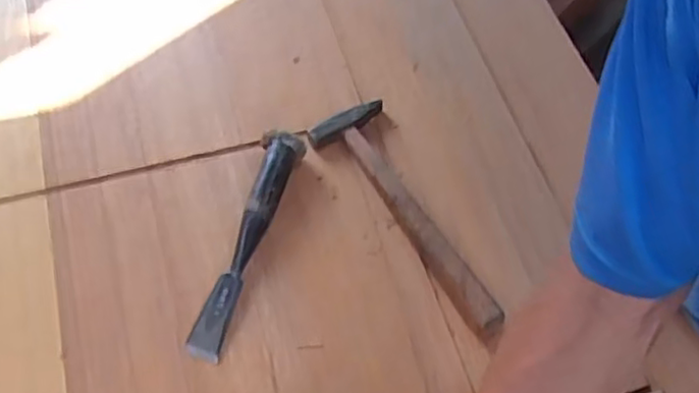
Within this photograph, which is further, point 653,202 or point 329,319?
point 329,319

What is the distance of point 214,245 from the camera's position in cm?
69.5

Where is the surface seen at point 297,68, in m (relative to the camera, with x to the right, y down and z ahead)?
(-0.061, -0.149, 0.807)

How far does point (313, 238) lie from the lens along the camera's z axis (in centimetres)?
70.3

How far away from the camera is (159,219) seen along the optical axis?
708 millimetres

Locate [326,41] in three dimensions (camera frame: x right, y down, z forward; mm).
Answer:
(-28, -187, 835)

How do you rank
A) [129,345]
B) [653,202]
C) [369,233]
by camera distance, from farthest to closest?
[369,233] > [129,345] > [653,202]

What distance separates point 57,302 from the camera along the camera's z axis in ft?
2.129

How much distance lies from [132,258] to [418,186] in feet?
0.977

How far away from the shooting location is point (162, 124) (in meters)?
0.754

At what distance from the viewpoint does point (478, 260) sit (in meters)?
0.674

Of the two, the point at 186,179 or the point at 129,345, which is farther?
the point at 186,179

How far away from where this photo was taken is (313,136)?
73.8 centimetres

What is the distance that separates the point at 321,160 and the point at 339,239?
0.303 ft

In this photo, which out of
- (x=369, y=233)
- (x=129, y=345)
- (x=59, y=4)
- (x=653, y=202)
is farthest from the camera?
(x=59, y=4)

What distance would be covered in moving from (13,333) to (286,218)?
0.273 m

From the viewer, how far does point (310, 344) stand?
645 mm

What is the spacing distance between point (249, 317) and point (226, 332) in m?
0.026

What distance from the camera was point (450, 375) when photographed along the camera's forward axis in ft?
2.051

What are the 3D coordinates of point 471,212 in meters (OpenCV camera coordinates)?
(0.125, 0.016, 0.713)

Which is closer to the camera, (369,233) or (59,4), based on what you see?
(369,233)

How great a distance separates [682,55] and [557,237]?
41.3 centimetres

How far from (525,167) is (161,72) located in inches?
16.54
